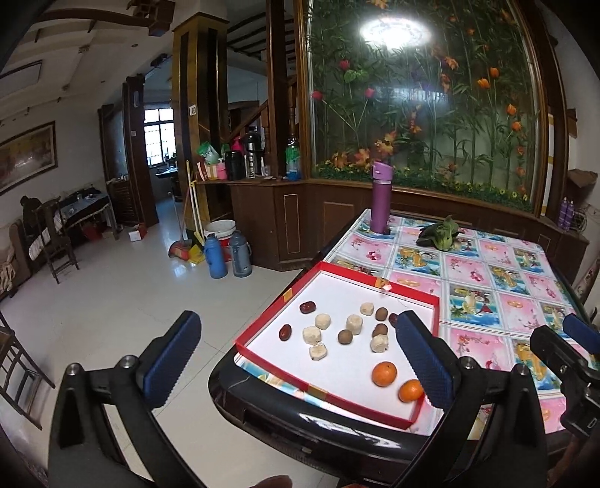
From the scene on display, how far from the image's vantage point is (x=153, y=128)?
4.101m

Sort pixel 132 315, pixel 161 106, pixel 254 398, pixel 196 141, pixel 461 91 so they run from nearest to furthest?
pixel 254 398 → pixel 461 91 → pixel 132 315 → pixel 196 141 → pixel 161 106

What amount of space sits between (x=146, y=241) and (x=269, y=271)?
190.4 cm

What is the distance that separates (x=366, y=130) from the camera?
1.338 m

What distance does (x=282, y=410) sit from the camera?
0.746 feet

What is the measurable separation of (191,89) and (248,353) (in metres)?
2.219

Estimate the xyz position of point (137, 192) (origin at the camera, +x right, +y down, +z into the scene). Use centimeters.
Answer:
(-240.2, -83.6, 280.0)

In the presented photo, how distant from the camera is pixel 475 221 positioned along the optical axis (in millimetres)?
1161

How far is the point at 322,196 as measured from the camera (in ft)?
5.232

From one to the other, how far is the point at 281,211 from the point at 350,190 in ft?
1.694

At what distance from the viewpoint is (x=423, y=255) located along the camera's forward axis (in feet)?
1.820

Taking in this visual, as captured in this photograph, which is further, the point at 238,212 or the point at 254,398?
the point at 238,212

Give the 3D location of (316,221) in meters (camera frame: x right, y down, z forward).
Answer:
(0.142, -0.192, 1.708)

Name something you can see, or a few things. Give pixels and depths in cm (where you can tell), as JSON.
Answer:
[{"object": "table", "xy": [499, 278]}, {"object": "shallow red box lid", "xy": [270, 359]}, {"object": "purple bottle", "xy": [380, 196], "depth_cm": 65.1}, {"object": "leafy green vegetable", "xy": [441, 234], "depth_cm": 54.8}]

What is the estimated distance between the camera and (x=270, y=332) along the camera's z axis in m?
0.341

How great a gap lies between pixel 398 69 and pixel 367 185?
85.0 cm

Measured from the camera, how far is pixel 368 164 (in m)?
1.408

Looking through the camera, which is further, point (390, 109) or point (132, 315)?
point (132, 315)
